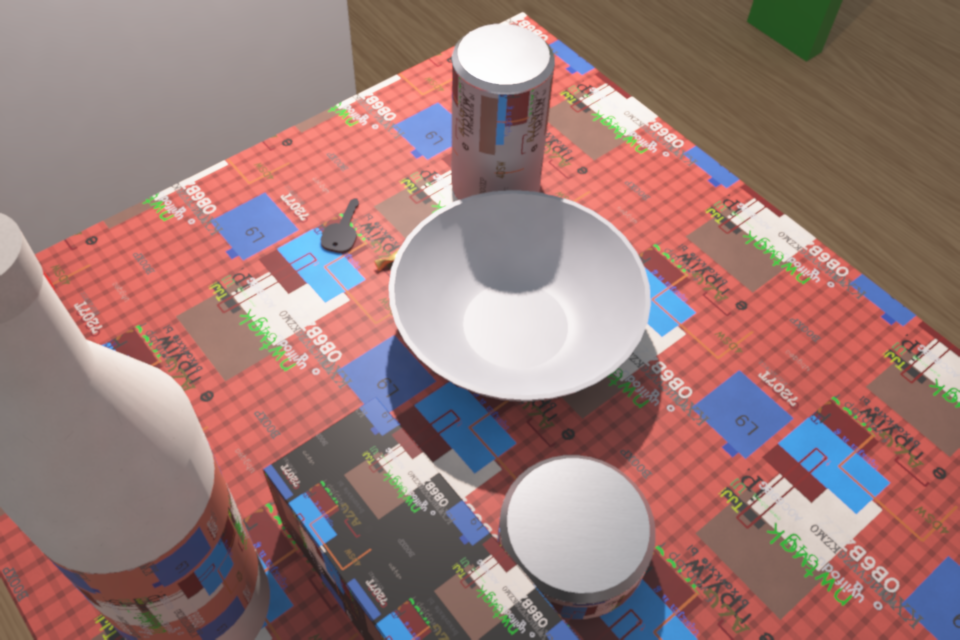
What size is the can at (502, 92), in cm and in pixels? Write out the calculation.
Real size ≈ 10.9 cm
Edge pixels: (501, 190), (504, 24)
Size in pixels = √((504 - 501)² + (190 - 24)²) = 166 px
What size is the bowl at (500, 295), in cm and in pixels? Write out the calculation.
Real size ≈ 16.2 cm
Edge pixels: (390, 295), (649, 295)
Size in pixels = 649 - 390 = 259 px
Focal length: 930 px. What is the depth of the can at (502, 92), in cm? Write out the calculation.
Depth = focal length × real size / size in pixels = 930 × 10.9 / 166 = 61.1 cm
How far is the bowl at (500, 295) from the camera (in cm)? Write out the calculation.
Depth = focal length × real size / size in pixels = 930 × 16.2 / 259 = 58.2 cm
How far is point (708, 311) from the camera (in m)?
0.629
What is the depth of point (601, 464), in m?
0.522
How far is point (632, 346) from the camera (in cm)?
55.6
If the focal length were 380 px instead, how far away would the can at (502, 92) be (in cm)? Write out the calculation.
Depth = focal length × real size / size in pixels = 380 × 10.9 / 166 = 25.0 cm
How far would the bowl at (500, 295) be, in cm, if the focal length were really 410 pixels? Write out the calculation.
Depth = focal length × real size / size in pixels = 410 × 16.2 / 259 = 25.6 cm
